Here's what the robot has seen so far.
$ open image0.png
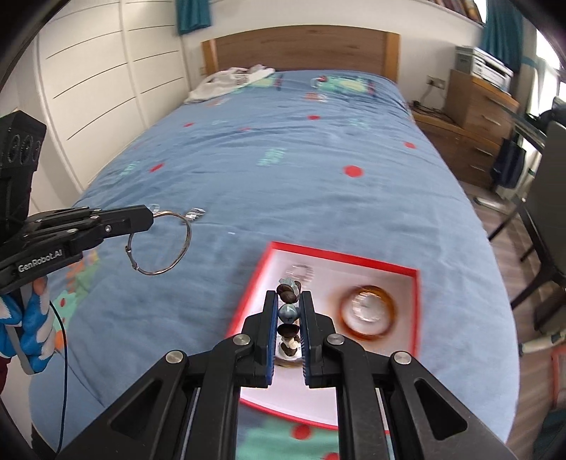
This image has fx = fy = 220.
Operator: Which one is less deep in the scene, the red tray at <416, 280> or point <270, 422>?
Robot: point <270, 422>
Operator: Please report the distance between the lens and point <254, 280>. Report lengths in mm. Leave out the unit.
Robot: 260
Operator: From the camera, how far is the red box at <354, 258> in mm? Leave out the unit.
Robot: 268
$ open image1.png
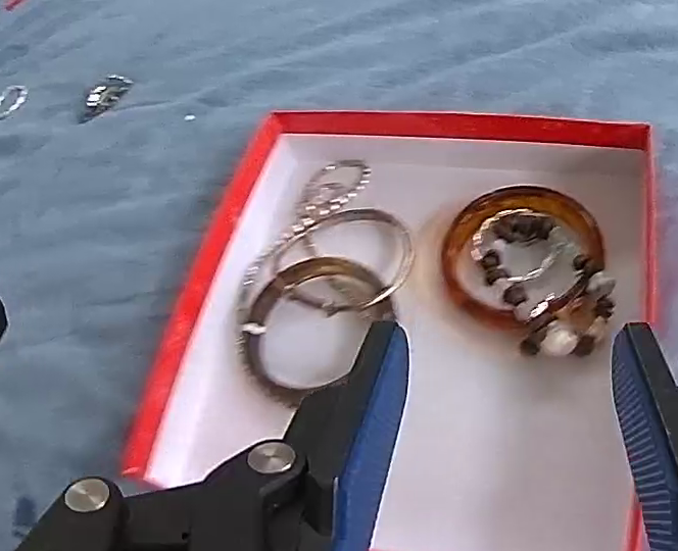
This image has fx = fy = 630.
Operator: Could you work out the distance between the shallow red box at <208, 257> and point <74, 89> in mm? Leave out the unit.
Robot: 268
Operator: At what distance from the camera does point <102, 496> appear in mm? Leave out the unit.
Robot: 80
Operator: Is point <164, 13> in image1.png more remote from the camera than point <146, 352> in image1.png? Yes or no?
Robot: Yes
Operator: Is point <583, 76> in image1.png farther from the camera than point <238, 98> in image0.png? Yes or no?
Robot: No
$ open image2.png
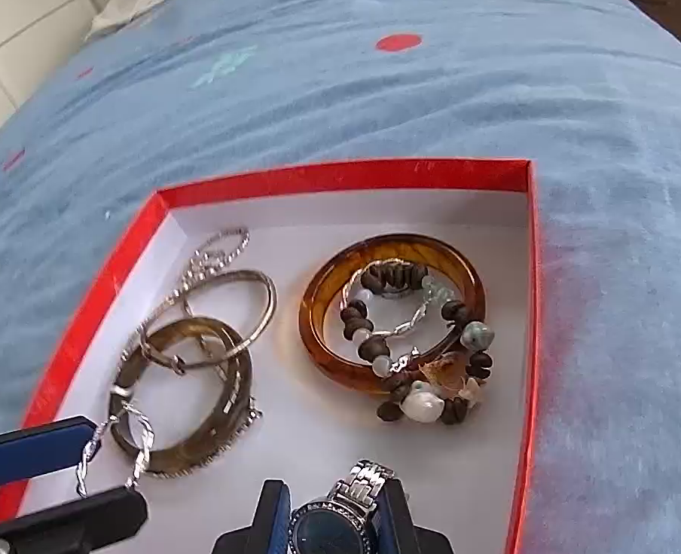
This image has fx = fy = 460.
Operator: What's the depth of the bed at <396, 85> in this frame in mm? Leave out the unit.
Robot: 329
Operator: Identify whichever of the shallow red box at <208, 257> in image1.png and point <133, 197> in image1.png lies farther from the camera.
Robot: point <133, 197> in image1.png
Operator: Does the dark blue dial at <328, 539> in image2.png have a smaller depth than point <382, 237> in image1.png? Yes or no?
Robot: Yes
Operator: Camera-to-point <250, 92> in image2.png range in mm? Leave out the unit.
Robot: 399
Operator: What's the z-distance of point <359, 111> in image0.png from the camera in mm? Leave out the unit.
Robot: 778
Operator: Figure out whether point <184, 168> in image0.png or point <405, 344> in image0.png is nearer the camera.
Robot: point <405, 344> in image0.png
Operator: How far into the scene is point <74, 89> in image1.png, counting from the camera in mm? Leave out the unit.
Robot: 471
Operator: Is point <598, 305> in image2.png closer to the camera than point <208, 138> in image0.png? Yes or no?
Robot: Yes
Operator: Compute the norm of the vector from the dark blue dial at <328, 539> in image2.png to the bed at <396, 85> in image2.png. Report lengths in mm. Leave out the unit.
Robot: 313
